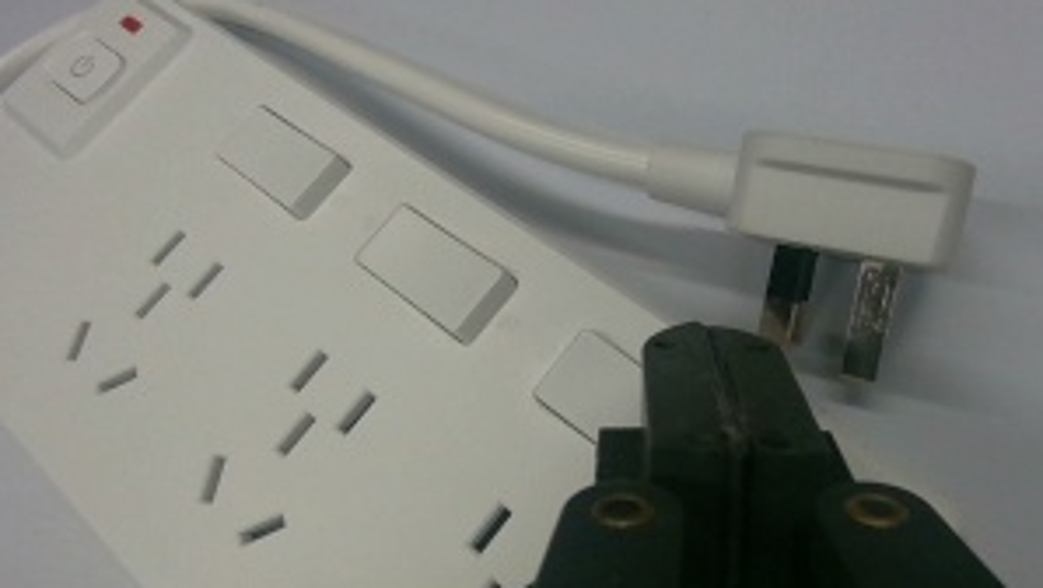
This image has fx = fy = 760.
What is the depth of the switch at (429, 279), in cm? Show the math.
True span ≈ 1.3 cm
Edges: (413, 301), (458, 243)
Span in the image = √((458 − 413)² + (301 − 243)²) = 73 px
Depth = focal length × true span ÷ span in the image = 760 × 1.3 ÷ 73 = 13.5 cm
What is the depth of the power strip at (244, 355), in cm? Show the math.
True span ≈ 8.5 cm
Edges: (81, 510), (440, 171)
Span in the image = √((440 − 81)² + (510 − 171)²) = 494 px
Depth = focal length × true span ÷ span in the image = 760 × 8.5 ÷ 494 = 13.1 cm
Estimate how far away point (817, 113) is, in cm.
15.6
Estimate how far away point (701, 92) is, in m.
0.163
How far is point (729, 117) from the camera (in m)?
0.159
